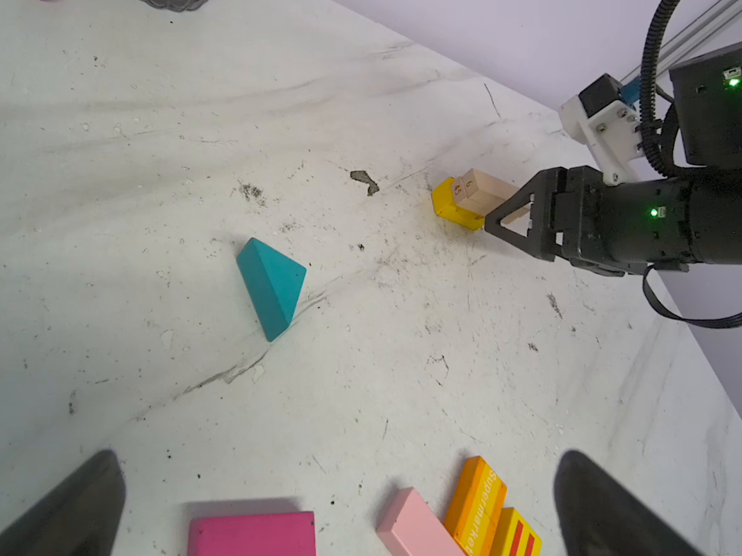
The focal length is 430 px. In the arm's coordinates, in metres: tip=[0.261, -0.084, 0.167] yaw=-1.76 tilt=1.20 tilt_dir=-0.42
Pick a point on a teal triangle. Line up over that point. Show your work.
Teal triangle: pixel (275, 275)
Where the gripper would land: (166, 543)
Gap right in the image ≈ 0.027 m
Gap up in the image ≈ 0.126 m
Image right, in the arm's axes = (cos(yaw), sin(yaw)) = (cos(-1.76), sin(-1.76)) = (-0.188, -0.982)
Image up, in the arm's axes = (-sin(yaw), cos(yaw)) = (0.982, -0.188)
Move = gap right × image right + gap up × image up = 0.027 × (-0.188, -0.982) + 0.126 × (0.982, -0.188) = (0.119, -0.050) m
Goal = tip + move = (0.261, -0.084) + (0.119, -0.050) = (0.380, -0.134) m
Distance to move = √(0.119² + (-0.050)²) = 0.129 m
Lined up before the move (within 0.02 m)? 0.129 ≥ 0.02, so no
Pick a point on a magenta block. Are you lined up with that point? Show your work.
Magenta block: pixel (249, 555)
Where the gripper would land: (166, 543)
Gap right in the image ≈ 0.035 m
Gap up in the image ≈ -0.004 m
Image right, in the arm's axes = (cos(yaw), sin(yaw)) = (cos(-1.76), sin(-1.76)) = (-0.188, -0.982)
Image up, in the arm's axes = (-sin(yaw), cos(yaw)) = (0.982, -0.188)
Move = gap right × image right + gap up × image up = 0.035 × (-0.188, -0.982) + (-0.004) × (0.982, -0.188) = (-0.011, -0.034) m
Goal = tip + move = (0.261, -0.084) + (-0.011, -0.034) = (0.250, -0.118) m
Distance to move = √((-0.011)² + (-0.034)²) = 0.036 m
Lined up (within 0.02 m)? 0.036 ≥ 0.02, so no
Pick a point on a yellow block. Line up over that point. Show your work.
Yellow block: pixel (480, 494)
Where the gripper would land: (166, 543)
Gap right in the image ≈ 0.191 m
Gap up in the image ≈ 0.029 m
Image right, in the arm's axes = (cos(yaw), sin(yaw)) = (cos(-1.76), sin(-1.76)) = (-0.188, -0.982)
Image up, in the arm's axes = (-sin(yaw), cos(yaw)) = (0.982, -0.188)
Move = gap right × image right + gap up × image up = 0.191 × (-0.188, -0.982) + 0.029 × (0.982, -0.188) = (-0.007, -0.193) m
Goal = tip + move = (0.261, -0.084) + (-0.007, -0.193) = (0.254, -0.277) m
Distance to move = √((-0.007)² + (-0.193)²) = 0.193 m
Lined up before the move (within 0.02 m)? 0.193 ≥ 0.02, so no
